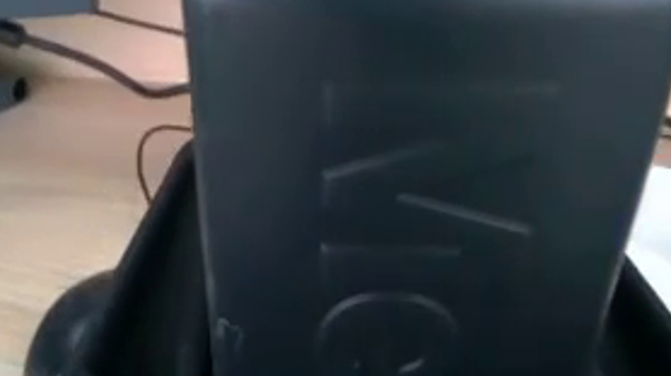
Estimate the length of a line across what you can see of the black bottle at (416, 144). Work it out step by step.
Actual size ≈ 3.5 cm
Endpoints: (196, 144), (652, 144)
Size in pixels = 652 - 196 = 456 px
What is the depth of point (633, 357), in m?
0.090
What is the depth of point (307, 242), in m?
0.065
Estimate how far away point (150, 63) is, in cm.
55.8
